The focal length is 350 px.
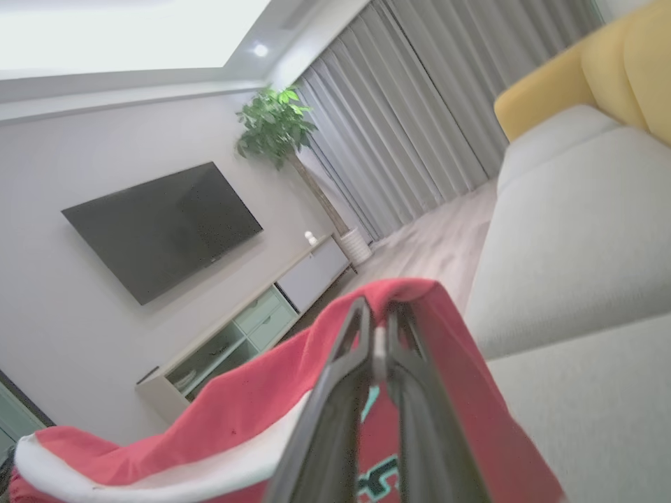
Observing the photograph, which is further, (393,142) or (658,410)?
(393,142)

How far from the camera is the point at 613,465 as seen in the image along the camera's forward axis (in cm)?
26.2

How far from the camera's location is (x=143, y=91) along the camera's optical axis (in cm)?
297.9

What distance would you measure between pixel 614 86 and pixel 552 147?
33.7 cm

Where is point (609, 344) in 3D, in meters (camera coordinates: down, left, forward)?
(0.117, -0.347, 0.389)

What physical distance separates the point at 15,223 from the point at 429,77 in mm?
3371

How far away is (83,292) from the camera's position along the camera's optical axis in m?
2.154

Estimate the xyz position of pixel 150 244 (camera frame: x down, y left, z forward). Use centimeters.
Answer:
(-3.9, 123.5, 247.5)

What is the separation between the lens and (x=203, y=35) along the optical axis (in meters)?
2.850

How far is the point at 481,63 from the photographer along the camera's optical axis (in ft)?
10.293

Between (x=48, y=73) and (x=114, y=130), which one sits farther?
(x=114, y=130)

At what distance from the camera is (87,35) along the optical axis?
89.98 inches

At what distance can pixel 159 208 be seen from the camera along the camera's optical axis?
2625 millimetres

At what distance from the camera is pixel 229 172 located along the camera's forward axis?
3303 mm

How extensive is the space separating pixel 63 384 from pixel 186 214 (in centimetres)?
134.1

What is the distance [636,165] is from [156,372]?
8.068ft

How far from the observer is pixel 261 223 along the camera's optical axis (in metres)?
3.256

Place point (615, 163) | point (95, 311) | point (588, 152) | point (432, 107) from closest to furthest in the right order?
point (615, 163) → point (588, 152) → point (95, 311) → point (432, 107)

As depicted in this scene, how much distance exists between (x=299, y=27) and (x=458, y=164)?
2.108 m

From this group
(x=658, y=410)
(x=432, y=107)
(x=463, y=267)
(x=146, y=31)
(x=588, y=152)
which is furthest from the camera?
(x=432, y=107)

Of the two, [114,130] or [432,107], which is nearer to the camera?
[114,130]

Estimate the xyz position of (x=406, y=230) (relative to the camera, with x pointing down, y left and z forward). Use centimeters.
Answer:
(-23.8, -79.4, 381.1)

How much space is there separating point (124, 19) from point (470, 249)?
2577 millimetres
